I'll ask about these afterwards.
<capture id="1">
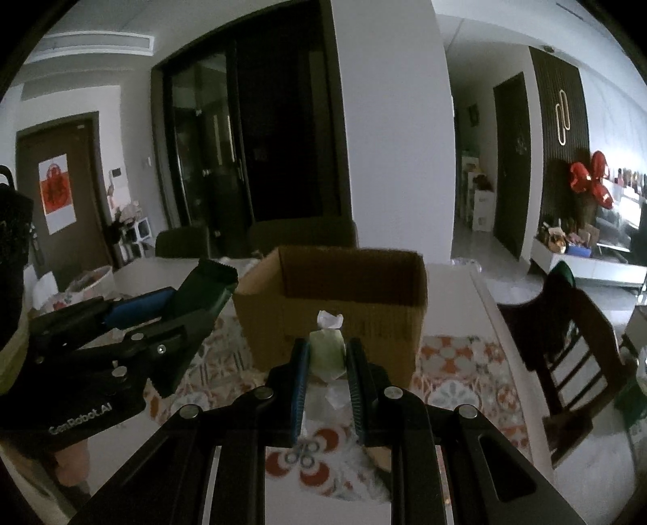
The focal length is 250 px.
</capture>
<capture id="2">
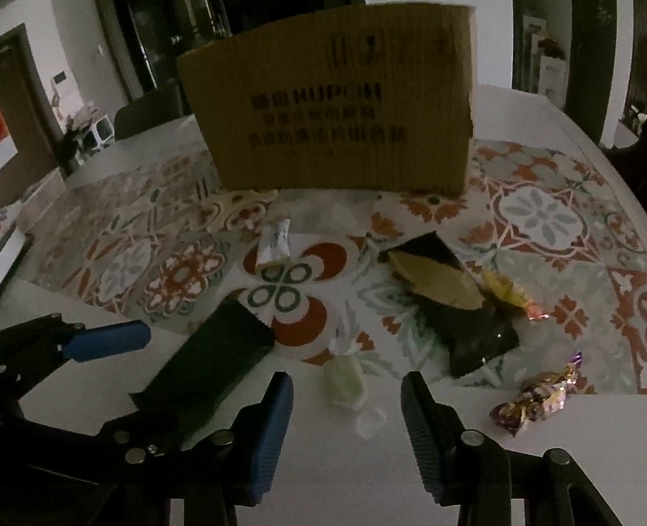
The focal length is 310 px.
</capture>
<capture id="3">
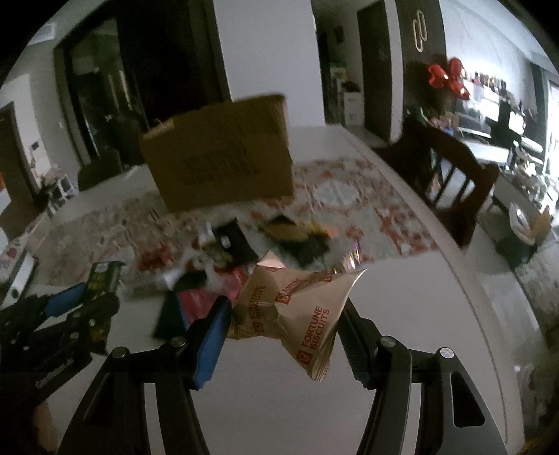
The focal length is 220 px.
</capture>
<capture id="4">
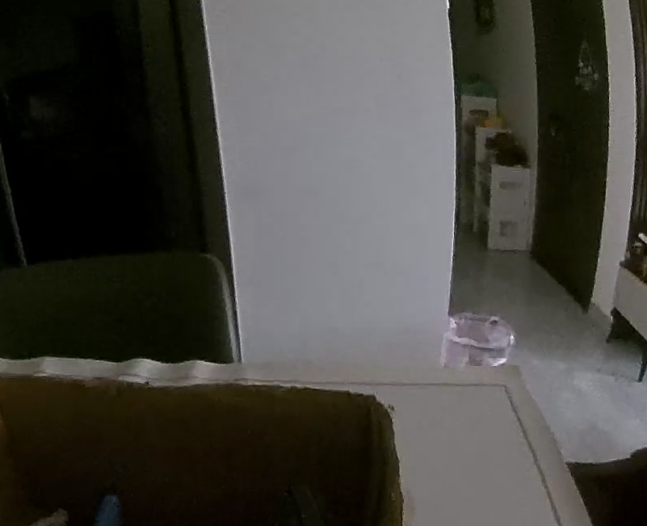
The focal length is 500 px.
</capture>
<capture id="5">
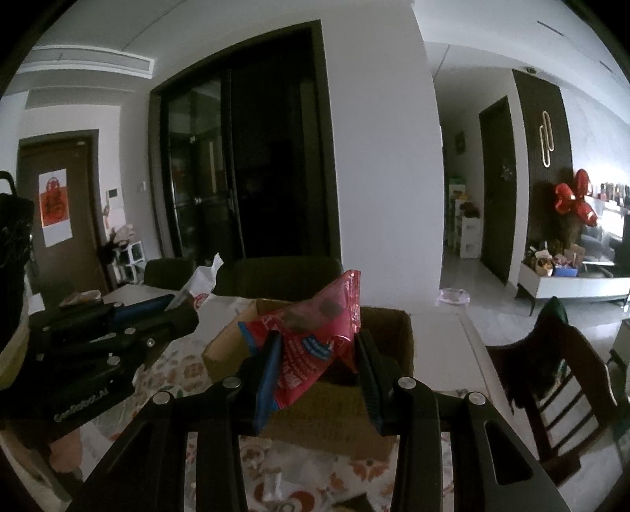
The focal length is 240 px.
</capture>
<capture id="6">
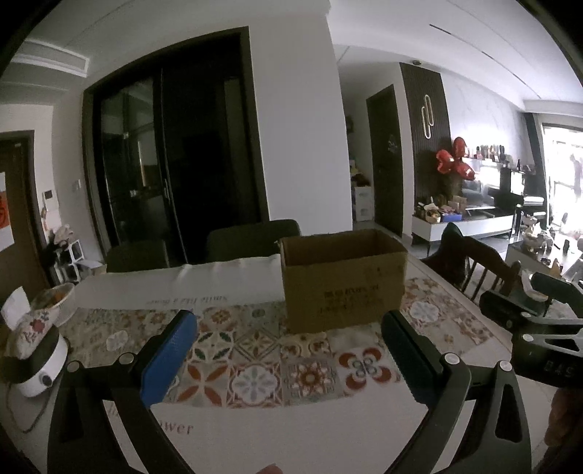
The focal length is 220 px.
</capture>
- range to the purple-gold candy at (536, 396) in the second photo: 3.7 inches
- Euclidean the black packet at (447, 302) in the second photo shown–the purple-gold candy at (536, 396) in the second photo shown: 2.6 inches
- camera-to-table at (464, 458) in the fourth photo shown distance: 15.8 inches
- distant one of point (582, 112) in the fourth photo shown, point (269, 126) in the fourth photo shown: point (582, 112) in the fourth photo shown
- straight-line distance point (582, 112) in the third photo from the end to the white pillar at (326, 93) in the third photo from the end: 78.4 inches
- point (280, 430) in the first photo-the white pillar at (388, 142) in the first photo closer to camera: point (280, 430) in the first photo
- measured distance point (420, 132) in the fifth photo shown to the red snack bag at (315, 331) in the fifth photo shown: 52.0 inches
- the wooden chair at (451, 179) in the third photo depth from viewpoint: 16.1 inches
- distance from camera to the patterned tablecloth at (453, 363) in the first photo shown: 13.1 inches
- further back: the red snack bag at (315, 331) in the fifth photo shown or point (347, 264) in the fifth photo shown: point (347, 264) in the fifth photo shown
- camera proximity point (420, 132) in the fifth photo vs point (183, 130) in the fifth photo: point (420, 132) in the fifth photo
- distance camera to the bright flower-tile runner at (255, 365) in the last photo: 13.7 inches
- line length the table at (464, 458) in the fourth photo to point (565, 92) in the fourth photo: 113.2 inches
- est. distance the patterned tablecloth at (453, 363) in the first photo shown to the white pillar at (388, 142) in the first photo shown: 46.5 inches
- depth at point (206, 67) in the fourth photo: 45.0 inches
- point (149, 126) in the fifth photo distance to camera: 55.2 inches
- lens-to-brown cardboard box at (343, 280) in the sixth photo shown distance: 14.6 inches
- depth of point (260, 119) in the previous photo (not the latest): 53.6 inches
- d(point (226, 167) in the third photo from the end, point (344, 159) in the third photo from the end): 11.5 inches
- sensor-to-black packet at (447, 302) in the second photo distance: 5.8 inches
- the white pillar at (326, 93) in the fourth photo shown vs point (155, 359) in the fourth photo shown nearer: point (155, 359) in the fourth photo shown
